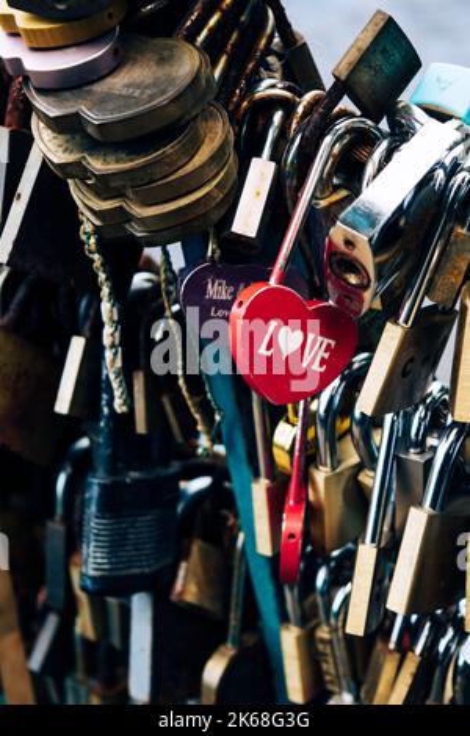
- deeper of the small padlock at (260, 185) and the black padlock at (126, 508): black padlock
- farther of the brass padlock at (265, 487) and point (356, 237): brass padlock at (265, 487)
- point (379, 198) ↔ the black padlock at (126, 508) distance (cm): 21
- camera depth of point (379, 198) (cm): 53
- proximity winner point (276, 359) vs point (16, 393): point (276, 359)
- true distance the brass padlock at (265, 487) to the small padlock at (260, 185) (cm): 13
